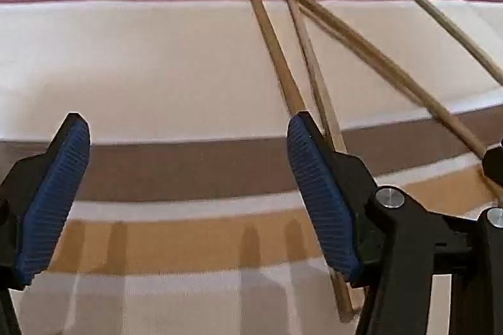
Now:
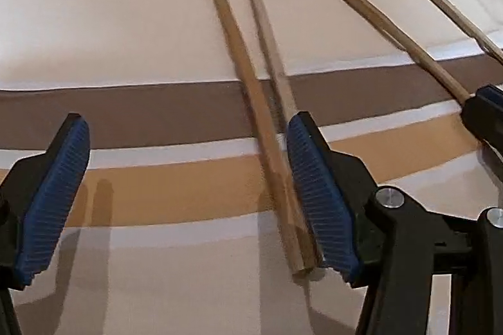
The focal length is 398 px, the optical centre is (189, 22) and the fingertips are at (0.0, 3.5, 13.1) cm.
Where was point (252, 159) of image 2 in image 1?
[289, 214]
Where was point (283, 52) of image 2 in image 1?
[336, 105]
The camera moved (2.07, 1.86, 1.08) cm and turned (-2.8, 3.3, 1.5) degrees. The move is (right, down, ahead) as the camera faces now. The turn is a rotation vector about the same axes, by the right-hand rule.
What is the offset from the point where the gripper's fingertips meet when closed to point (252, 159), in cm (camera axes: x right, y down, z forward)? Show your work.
Same point in image 1: (289, 214)
Lens distortion: too large to triangulate
Estimated depth ≈ 15.0 cm
Right of the camera ≈ 2.5 cm
Down from the camera ≈ 5.4 cm
From the fingertips = (right, down, depth) - fingertips = (2.5, 5.4, 15.0) - (0.0, 3.5, 13.1) = (2.5, 1.9, 1.9) cm
Is that point where the fingertips would close? no
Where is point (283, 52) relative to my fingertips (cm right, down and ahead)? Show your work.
Same point in image 1: (336, 105)
Lens distortion: too large to triangulate
Estimated depth ≈ 20.2 cm
Right of the camera = (x - centre x) * depth / focal length = (283 - 189) * 20.2 / 398 = 4.8 cm
Down from the camera = (y - centre y) * depth / focal length = (52 - 22) * 20.2 / 398 = 1.5 cm
From the fingertips = (right, down, depth) - fingertips = (4.8, 1.5, 20.2) - (0.0, 3.5, 13.1) = (4.8, -2.0, 7.1) cm
Is that point where the fingertips would close? no
